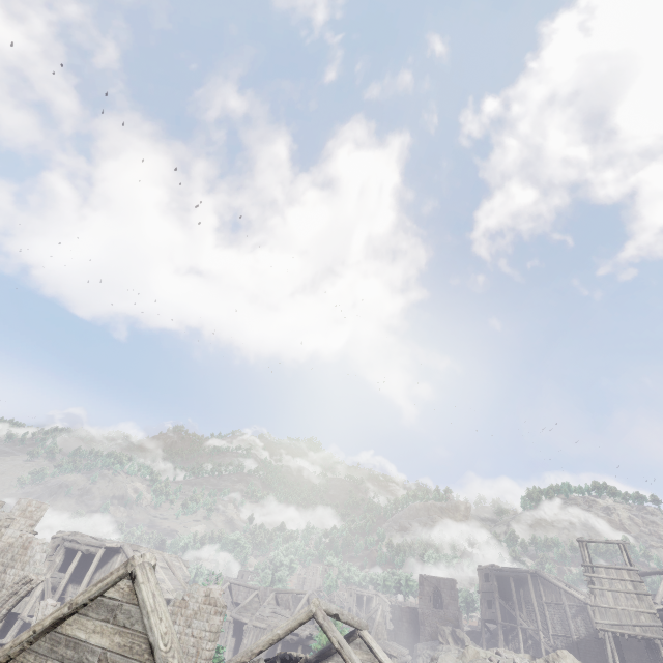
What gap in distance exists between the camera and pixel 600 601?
24.0 meters

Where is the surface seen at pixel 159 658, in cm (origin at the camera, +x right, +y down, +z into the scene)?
(-302, 573, 581)

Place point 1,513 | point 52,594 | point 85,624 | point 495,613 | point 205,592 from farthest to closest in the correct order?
1. point 495,613
2. point 52,594
3. point 1,513
4. point 205,592
5. point 85,624

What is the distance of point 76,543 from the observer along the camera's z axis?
29.3 m

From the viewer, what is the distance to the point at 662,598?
28.8 m

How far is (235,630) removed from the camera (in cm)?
3878

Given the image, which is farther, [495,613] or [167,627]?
[495,613]

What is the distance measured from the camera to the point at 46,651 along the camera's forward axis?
269 inches

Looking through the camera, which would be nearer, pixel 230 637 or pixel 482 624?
pixel 230 637

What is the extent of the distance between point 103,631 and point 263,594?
5841 centimetres

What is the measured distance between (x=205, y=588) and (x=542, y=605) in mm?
44625

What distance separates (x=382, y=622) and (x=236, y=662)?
110 feet

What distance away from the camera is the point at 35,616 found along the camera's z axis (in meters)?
16.7

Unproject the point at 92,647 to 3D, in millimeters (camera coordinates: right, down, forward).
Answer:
(-4654, 6168, 6461)

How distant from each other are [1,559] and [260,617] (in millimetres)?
28938

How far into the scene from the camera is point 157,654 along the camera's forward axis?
5.86 metres

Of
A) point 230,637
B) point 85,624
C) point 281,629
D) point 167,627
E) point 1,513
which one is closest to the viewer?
point 167,627

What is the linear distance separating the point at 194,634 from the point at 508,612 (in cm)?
4509

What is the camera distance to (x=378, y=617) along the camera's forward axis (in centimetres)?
3641

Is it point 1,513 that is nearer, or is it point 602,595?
point 1,513

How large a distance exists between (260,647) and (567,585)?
47.1 metres

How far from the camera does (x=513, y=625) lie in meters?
39.5

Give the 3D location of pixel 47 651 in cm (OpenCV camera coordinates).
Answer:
(-584, 657, 681)
